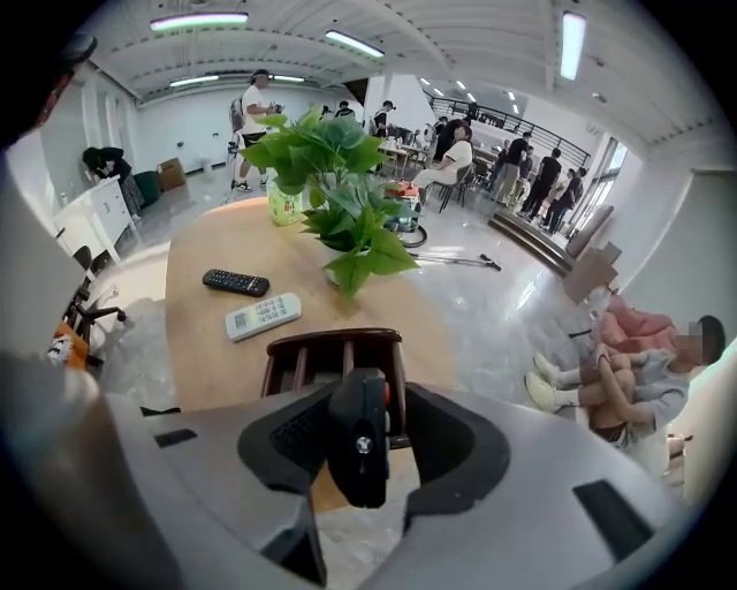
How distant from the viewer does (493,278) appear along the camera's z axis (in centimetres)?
138.3

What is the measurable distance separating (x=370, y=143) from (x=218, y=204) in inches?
98.58

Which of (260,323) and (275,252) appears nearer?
(260,323)

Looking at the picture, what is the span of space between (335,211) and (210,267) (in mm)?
346

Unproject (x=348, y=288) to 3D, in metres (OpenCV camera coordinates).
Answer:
(-0.035, -0.013, 0.271)

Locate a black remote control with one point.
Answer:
[358,455]

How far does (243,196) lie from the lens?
179.6 centimetres

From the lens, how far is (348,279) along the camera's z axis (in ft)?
0.89

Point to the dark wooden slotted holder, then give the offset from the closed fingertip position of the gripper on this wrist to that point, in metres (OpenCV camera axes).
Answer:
[335,350], offset (-0.028, 0.001, 0.061)

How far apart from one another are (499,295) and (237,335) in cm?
159.4

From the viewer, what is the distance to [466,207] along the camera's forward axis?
2975 mm

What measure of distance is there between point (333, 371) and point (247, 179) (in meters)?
3.83

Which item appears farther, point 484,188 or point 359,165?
point 484,188

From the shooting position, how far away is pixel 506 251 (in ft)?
6.23

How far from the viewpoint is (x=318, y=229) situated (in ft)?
0.93

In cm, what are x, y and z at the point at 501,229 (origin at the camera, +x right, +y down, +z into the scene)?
(221.4, -113.3, 244.4)

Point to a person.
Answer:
(629, 370)

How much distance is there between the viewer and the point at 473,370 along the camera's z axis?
769mm

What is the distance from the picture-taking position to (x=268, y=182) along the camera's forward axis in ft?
1.33

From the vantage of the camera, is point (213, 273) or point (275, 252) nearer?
point (213, 273)
